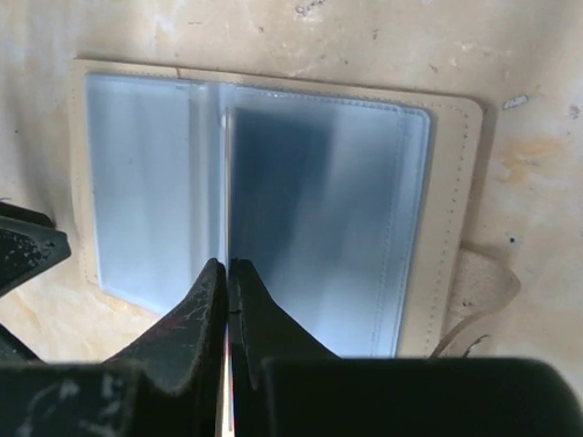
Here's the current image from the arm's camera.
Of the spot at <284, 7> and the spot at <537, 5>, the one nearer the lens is the spot at <537, 5>.
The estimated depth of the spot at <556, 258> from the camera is 137 millimetres.
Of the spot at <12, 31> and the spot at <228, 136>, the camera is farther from the spot at <12, 31>.
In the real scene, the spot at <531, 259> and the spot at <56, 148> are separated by 197 millimetres, point to point.
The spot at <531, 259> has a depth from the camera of 140 millimetres.
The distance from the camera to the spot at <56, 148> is 224 millimetres.
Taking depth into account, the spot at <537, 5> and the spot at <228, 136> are 99 millimetres apart.
